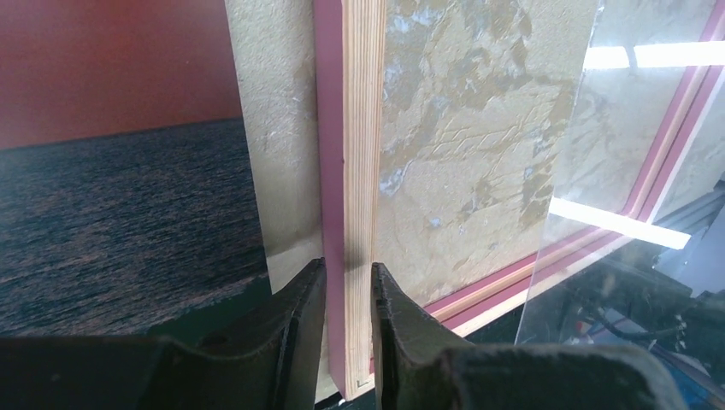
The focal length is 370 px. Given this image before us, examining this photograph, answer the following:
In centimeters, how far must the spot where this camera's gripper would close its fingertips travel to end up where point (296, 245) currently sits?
2.7

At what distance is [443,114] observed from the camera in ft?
0.556

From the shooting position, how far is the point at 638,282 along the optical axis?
0.401 m

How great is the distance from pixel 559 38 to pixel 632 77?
0.328ft

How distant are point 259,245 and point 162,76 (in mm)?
68

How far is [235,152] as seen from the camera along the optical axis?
121mm

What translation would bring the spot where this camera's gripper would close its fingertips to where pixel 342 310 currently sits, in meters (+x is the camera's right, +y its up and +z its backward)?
(-0.004, -0.025, -0.027)

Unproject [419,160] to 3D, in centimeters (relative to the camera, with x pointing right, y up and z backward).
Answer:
(2.4, 2.3, -17.5)

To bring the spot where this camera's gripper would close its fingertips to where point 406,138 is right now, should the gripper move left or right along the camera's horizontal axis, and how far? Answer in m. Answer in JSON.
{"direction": "right", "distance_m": 0.025}

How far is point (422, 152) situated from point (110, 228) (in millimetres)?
126

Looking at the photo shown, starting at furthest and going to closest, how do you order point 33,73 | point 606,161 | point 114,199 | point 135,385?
point 606,161, point 114,199, point 33,73, point 135,385

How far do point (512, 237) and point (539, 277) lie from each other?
82mm

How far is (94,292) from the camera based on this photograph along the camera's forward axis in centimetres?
11.9

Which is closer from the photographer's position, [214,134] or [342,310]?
[214,134]

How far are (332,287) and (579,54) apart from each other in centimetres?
18.6

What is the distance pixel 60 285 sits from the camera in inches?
4.41

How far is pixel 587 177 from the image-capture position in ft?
0.914

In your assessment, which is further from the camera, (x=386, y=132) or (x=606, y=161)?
(x=606, y=161)

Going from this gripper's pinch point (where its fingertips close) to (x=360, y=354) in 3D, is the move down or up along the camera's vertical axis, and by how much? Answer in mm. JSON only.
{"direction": "down", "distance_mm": 55}

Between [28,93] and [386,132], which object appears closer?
[28,93]

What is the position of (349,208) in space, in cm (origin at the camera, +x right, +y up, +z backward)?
(-0.7, 0.0, -14.5)

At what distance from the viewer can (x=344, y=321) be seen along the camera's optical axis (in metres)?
0.177

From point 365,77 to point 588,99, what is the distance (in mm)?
176

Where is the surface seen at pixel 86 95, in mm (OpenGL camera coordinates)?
(-73, 29, -94)

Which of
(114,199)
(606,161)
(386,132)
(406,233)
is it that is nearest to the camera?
(114,199)

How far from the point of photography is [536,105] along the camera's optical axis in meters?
0.204

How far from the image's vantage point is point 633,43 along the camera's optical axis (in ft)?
0.751
